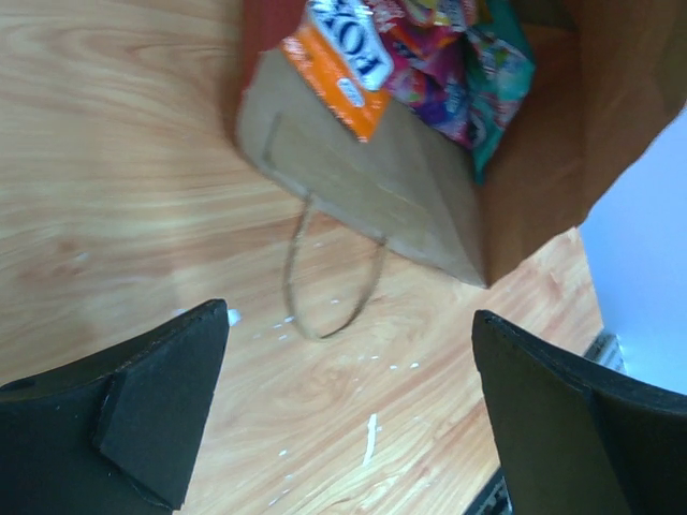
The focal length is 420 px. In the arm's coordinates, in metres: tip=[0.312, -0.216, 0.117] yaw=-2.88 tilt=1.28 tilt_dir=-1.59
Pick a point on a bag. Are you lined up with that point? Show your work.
Bag: at (609, 86)
Where the gripper would land if lowered straight down: (214, 334)
Gap right in the picture ≈ 0.211 m
Gap up in the picture ≈ 0.192 m
Picture right, in the arm's axes = (cos(yaw), sin(yaw)) = (cos(-2.88), sin(-2.88)) = (-0.966, -0.259)
Picture up, in the arm's axes = (-sin(yaw), cos(yaw)) = (0.259, -0.966)
Move = gap right × picture right + gap up × picture up = 0.211 × (-0.966, -0.259) + 0.192 × (0.259, -0.966) = (-0.154, -0.240) m
New position = tip + move = (0.312, -0.216) + (-0.154, -0.240) = (0.158, -0.456) m
Distance to move = √((-0.154)² + (-0.240)²) = 0.285 m
Lined up (within 0.02 m)? 0.285 ≥ 0.02, so no
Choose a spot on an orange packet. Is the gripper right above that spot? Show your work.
Orange packet: at (337, 50)
Where the gripper would land if lowered straight down: (214, 334)
Gap right in the picture ≈ 0.051 m
Gap up in the picture ≈ 0.202 m
Picture right, in the arm's axes = (cos(yaw), sin(yaw)) = (cos(-2.88), sin(-2.88)) = (-0.966, -0.259)
Picture up, in the arm's axes = (-sin(yaw), cos(yaw)) = (0.259, -0.966)
Move = gap right × picture right + gap up × picture up = 0.051 × (-0.966, -0.259) + 0.202 × (0.259, -0.966) = (0.003, -0.208) m
New position = tip + move = (0.312, -0.216) + (0.003, -0.208) = (0.315, -0.424) m
Distance to move = √(0.003² + (-0.208)²) = 0.208 m
Lined up (within 0.02 m)? 0.208 ≥ 0.02, so no
